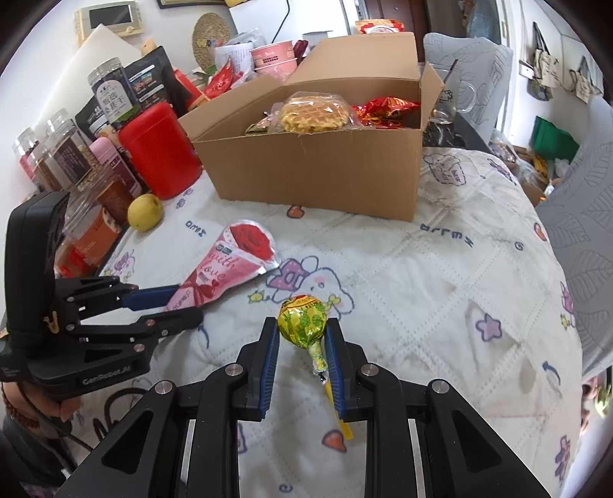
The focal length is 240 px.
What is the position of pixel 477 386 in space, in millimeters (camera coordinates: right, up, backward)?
(109, -77, -101)

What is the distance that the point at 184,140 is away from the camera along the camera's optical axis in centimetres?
30.9

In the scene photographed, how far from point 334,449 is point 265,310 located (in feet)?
0.359

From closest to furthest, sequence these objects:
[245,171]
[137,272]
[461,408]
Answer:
[461,408] → [245,171] → [137,272]

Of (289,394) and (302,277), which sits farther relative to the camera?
(302,277)

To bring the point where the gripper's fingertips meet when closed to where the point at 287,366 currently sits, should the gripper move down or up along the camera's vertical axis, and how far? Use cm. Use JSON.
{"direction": "down", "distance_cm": 3.1}

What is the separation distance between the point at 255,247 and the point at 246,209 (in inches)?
3.01

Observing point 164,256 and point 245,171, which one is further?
point 164,256

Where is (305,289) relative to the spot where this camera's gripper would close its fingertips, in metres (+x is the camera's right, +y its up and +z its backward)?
(0.001, 0.015, -0.048)

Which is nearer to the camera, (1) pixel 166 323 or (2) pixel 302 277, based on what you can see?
(1) pixel 166 323

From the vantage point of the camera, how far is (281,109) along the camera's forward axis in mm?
274

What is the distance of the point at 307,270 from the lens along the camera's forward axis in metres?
0.188

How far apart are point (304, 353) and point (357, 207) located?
13.3 cm

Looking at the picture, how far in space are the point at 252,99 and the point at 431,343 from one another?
366 mm

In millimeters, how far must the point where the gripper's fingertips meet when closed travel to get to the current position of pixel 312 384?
40

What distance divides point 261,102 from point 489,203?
33.7cm

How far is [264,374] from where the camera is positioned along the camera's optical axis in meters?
0.077

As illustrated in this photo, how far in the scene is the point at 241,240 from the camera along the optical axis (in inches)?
8.21

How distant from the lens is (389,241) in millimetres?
186

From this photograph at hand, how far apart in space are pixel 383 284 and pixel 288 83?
377 mm

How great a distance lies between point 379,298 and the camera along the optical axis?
158 mm

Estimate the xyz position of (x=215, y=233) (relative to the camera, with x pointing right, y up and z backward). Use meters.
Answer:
(-0.094, 0.031, -0.247)

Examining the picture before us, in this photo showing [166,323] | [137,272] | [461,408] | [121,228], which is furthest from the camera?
[121,228]

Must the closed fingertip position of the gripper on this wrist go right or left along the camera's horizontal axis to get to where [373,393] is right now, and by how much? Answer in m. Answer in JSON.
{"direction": "right", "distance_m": 0.023}

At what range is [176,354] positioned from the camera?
168 mm

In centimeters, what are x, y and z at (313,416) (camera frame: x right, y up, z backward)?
(0.7, -9.2, -11.9)

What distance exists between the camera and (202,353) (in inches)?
6.41
